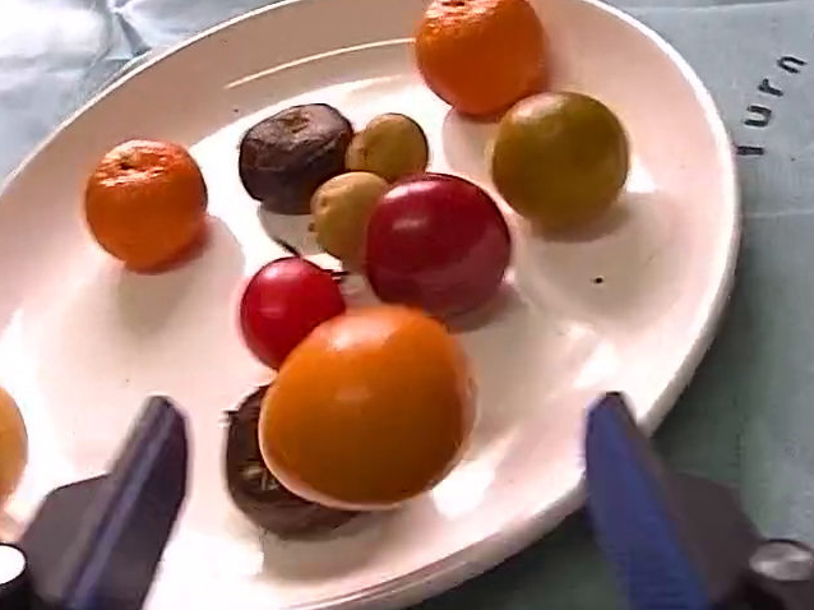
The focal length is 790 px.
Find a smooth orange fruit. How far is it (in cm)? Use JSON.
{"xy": [476, 36], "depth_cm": 25.4}
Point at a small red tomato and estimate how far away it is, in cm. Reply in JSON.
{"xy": [291, 295], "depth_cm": 19.6}
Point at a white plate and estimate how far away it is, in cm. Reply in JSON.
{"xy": [618, 306], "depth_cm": 19.7}
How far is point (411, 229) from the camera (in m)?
0.196
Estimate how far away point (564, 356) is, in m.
0.192
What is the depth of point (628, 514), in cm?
8.9
